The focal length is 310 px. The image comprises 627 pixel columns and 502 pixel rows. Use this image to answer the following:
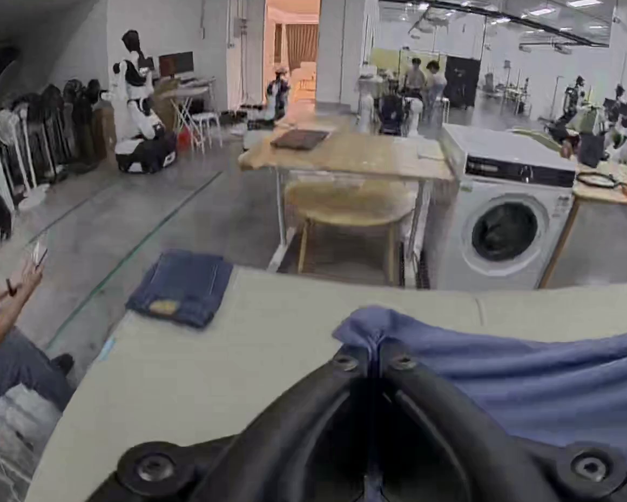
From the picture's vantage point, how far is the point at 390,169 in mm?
1267

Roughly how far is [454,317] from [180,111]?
4425mm

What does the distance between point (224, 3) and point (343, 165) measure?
521.4 cm

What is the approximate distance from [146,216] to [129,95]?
1.510 metres

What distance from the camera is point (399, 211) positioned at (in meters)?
1.567

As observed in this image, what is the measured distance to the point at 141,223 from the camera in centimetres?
230.9

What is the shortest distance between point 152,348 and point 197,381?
161mm

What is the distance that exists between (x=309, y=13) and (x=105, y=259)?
5739mm

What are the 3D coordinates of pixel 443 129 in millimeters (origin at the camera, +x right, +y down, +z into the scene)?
(709, -663, 1496)

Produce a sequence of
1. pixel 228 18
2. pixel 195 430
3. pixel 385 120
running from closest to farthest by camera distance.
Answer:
pixel 195 430, pixel 385 120, pixel 228 18

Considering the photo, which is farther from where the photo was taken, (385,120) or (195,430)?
(385,120)

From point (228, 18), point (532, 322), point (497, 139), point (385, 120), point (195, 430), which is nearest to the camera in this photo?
point (195, 430)

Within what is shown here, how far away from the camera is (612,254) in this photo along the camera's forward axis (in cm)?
182.8

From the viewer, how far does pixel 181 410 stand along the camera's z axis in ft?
1.935

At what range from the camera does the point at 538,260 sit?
52.23 inches

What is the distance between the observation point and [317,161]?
4.425ft

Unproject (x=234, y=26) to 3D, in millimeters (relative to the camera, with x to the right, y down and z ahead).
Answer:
(-1664, -4056, 4632)

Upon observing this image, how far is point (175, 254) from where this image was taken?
970 millimetres

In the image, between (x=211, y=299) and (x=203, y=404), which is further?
(x=211, y=299)

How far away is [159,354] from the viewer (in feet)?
2.295

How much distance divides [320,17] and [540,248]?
563.9 cm

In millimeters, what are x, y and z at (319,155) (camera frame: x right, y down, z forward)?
(21, -445, 1401)

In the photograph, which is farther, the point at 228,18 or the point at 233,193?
the point at 228,18
